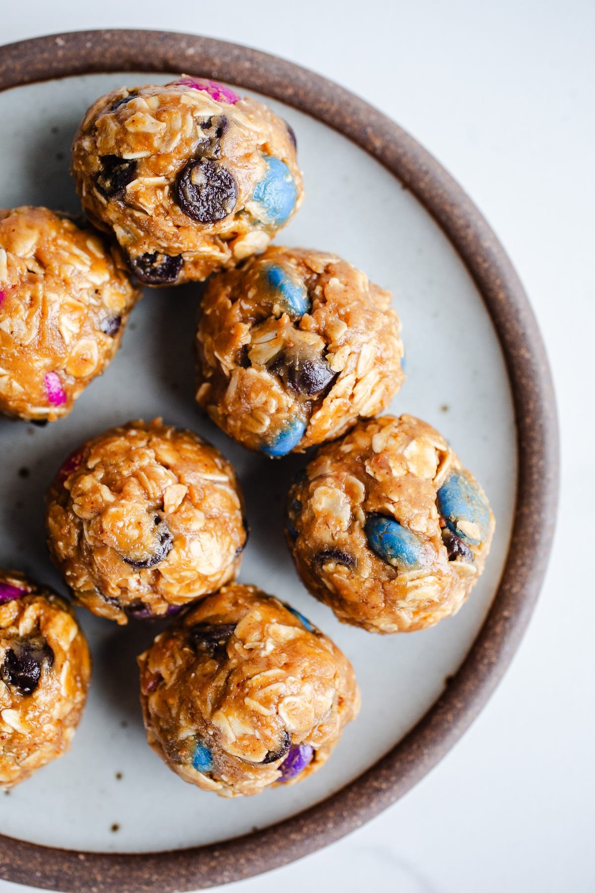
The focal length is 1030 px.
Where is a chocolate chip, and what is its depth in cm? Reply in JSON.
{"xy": [302, 372], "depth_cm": 18.3}
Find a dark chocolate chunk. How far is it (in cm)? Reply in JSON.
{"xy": [206, 190], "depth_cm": 17.6}
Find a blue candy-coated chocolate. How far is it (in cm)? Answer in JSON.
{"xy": [275, 192], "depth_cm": 18.5}
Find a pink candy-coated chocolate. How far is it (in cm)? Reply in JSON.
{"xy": [210, 89], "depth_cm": 18.9}
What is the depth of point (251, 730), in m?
0.181
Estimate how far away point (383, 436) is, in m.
0.193
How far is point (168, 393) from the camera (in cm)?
21.8
